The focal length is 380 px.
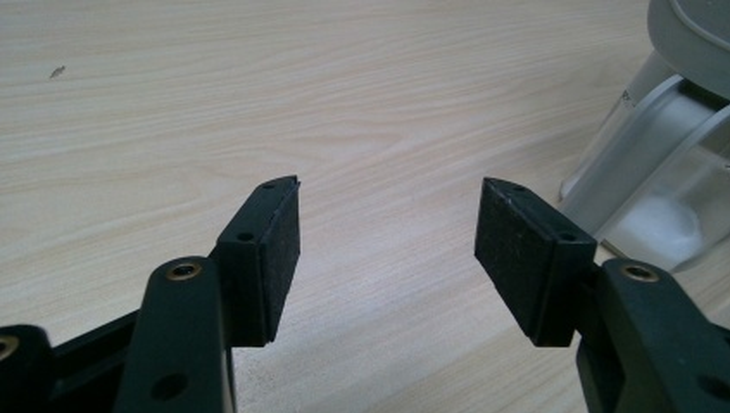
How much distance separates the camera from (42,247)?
164mm

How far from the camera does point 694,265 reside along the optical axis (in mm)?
195

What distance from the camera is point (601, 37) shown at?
40.7 cm

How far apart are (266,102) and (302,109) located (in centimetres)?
2.5

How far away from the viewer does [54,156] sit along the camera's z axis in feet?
0.658

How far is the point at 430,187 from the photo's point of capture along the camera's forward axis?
0.707ft

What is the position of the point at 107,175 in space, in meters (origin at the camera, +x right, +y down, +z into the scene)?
(-0.135, -0.016, 0.196)

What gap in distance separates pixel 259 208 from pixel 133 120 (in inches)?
7.40

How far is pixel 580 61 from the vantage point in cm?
35.7

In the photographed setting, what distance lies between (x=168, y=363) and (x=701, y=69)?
168 millimetres

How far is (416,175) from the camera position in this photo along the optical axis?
221mm

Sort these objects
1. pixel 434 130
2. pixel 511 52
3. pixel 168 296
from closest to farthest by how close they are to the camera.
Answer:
pixel 168 296
pixel 434 130
pixel 511 52

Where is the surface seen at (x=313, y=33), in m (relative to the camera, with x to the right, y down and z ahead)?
(-0.046, -0.153, 0.332)

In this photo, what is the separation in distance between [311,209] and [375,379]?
89 millimetres

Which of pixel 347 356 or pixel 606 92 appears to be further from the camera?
pixel 606 92

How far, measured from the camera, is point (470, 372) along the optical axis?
0.484 ft

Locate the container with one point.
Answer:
[654, 189]

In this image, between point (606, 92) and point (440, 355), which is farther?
point (606, 92)
